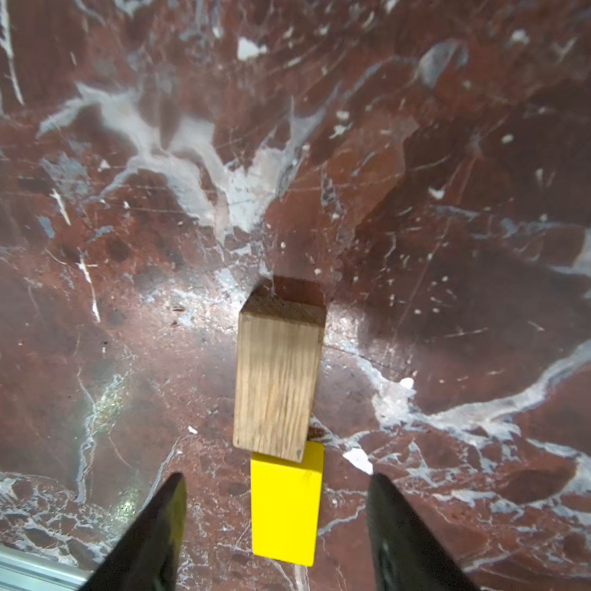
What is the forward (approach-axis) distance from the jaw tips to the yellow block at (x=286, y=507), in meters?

0.030 meters

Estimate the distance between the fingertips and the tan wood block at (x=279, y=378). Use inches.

1.3 inches

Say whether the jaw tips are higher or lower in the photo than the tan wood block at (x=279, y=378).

lower

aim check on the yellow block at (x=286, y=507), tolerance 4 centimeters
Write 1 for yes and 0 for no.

0

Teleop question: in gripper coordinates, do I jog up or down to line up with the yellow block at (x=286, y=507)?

down

